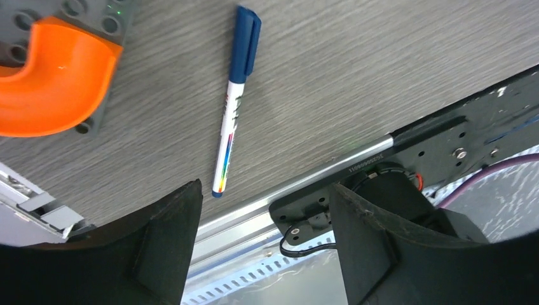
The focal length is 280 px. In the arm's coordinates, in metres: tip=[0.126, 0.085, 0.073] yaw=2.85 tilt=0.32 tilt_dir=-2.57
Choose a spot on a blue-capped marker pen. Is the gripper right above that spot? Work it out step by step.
Blue-capped marker pen: at (232, 114)
Going straight down, the gripper lands at: (246, 125)
Offset right in the image ≈ -0.011 m
Offset up in the image ≈ 0.016 m
Image right, in the arm's axes = (cos(yaw), sin(yaw)) = (cos(2.85), sin(2.85)) = (-0.958, 0.287)
Image up, in the arm's axes = (-sin(yaw), cos(yaw)) = (-0.287, -0.958)
Move = offset right × image right + offset up × image up = -0.011 × (-0.958, 0.287) + 0.016 × (-0.287, -0.958) = (0.006, -0.018) m
New position = tip + move = (0.126, 0.085) + (0.006, -0.018) = (0.132, 0.067) m
Length of the move = √(0.006² + (-0.018)²) = 0.019 m
Lined up (within 0.02 m)? 0.019 < 0.02, so yes
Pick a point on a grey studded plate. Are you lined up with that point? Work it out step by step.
Grey studded plate: at (111, 15)
Going straight down, the gripper lands at: (246, 125)
Offset right in the image ≈ -0.066 m
Offset up in the image ≈ 0.078 m
Image right, in the arm's axes = (cos(yaw), sin(yaw)) = (cos(2.85), sin(2.85)) = (-0.958, 0.287)
Image up, in the arm's axes = (-sin(yaw), cos(yaw)) = (-0.287, -0.958)
Move = offset right × image right + offset up × image up = -0.066 × (-0.958, 0.287) + 0.078 × (-0.287, -0.958) = (0.041, -0.094) m
New position = tip + move = (0.126, 0.085) + (0.041, -0.094) = (0.167, -0.009) m
Length of the move = √(0.041² + (-0.094)²) = 0.103 m
Lined up (within 0.02 m)? 0.103 ≥ 0.02, so no
